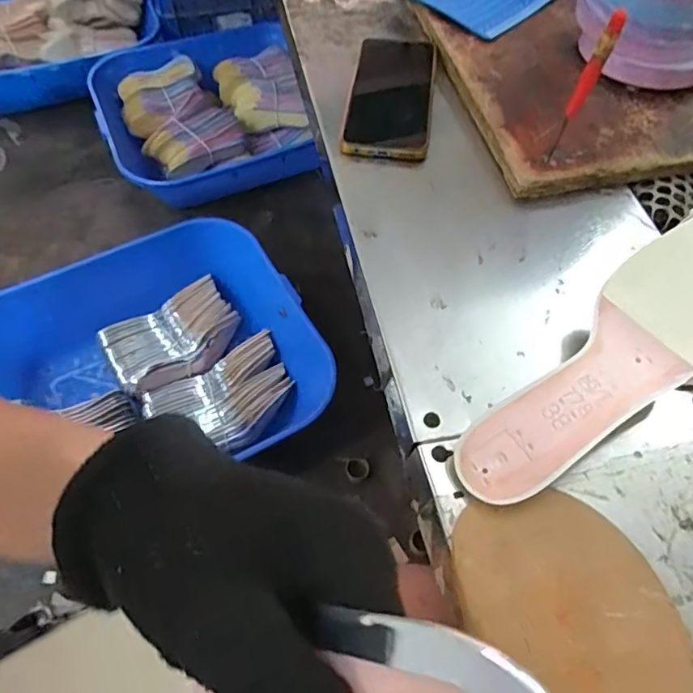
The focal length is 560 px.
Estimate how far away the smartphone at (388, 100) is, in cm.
51.4
